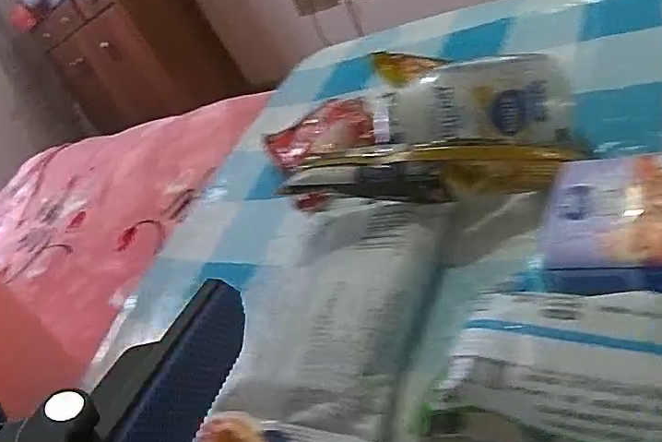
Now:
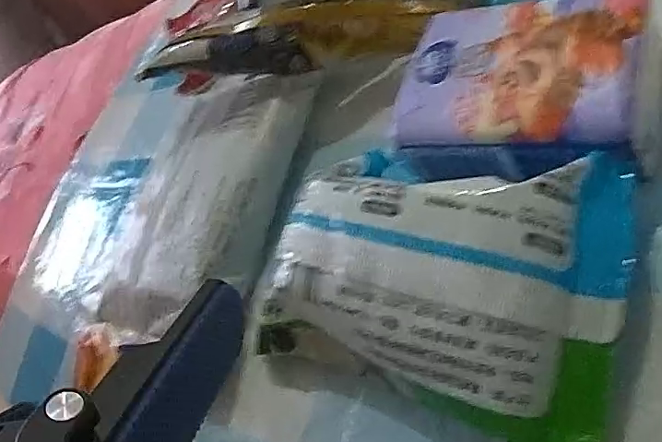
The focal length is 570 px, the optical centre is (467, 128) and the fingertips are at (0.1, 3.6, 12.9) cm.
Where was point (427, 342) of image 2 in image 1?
[604, 410]
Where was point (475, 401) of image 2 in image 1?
out of view
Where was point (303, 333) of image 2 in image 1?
[473, 416]
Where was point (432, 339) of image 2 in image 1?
[609, 407]
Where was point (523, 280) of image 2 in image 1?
out of view
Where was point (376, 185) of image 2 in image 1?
[553, 297]
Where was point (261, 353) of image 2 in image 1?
[421, 434]
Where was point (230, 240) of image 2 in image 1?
[386, 342]
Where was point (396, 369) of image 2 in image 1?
[572, 434]
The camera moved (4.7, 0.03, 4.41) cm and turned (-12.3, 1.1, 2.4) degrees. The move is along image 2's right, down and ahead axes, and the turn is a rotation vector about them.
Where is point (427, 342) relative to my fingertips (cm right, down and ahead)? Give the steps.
Match in image 1: (604, 410)
Lens distortion: too large to triangulate
Depth ≈ 11.6 cm
Right of the camera ≈ -0.9 cm
Down from the camera ≈ 4.6 cm
Offset = (right, down, depth) - fingertips = (-0.9, 4.6, 11.6) - (0.1, 3.6, 12.9) = (-1.0, 1.0, -1.3) cm
Between the fingers? yes
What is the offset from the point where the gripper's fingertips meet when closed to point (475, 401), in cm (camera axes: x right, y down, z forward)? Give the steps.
Match in image 1: out of view, so can't triangulate
Depth ≈ 11.0 cm
Right of the camera ≈ 0.2 cm
Down from the camera ≈ 5.8 cm
Offset = (right, down, depth) - fingertips = (0.2, 5.8, 11.0) - (0.1, 3.6, 12.9) = (0.1, 2.2, -1.9) cm
Between the fingers? maybe
